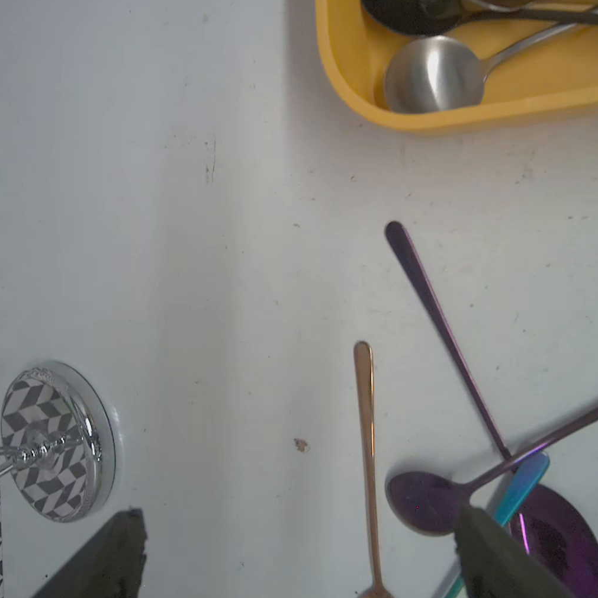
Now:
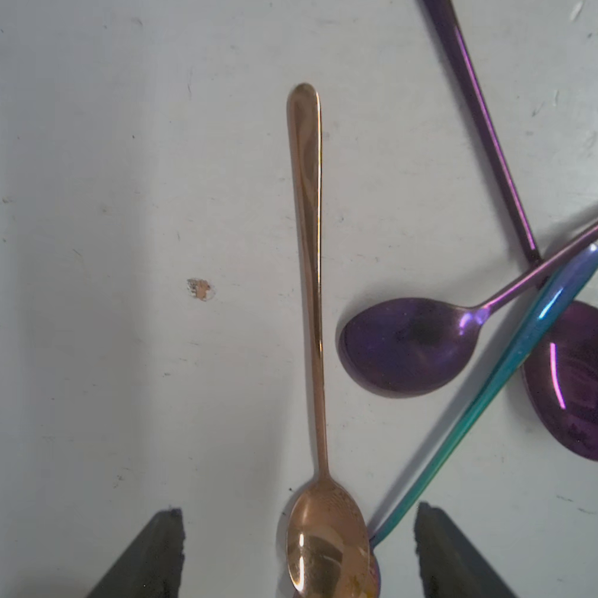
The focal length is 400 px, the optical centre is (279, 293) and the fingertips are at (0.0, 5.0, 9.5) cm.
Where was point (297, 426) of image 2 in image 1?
[360, 545]
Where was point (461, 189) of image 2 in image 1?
[457, 406]
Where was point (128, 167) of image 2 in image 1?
[263, 371]
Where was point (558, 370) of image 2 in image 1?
[527, 533]
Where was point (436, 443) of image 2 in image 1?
[455, 576]
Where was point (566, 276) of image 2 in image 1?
[531, 469]
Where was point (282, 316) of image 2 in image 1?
[351, 468]
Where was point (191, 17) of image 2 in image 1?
[302, 302]
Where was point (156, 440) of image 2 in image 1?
[266, 541]
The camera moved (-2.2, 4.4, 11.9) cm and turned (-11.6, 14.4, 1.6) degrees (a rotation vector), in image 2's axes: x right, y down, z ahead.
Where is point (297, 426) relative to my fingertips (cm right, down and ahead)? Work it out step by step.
Same point in image 1: (360, 545)
Lens distortion: small, but non-square pixels can throw off triangulation
Estimated depth ≈ 18.7 cm
Right of the camera ≈ 0.8 cm
Down from the camera ≈ 5.8 cm
Offset = (right, down, depth) − fingertips = (0.8, 5.8, 18.7) − (0.0, 5.0, 9.5) = (0.8, 0.8, 9.2) cm
Would closing now pinch that exact spot? no
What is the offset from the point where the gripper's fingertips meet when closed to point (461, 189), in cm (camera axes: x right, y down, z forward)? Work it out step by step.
Same point in image 1: (457, 406)
Lens distortion: small, but non-square pixels can throw off triangulation
Estimated depth ≈ 14.3 cm
Right of the camera ≈ 6.5 cm
Down from the camera ≈ -3.5 cm
Offset = (right, down, depth) − fingertips = (6.5, -3.5, 14.3) − (0.0, 5.0, 9.5) = (6.5, -8.5, 4.8) cm
Would closing now pinch that exact spot? no
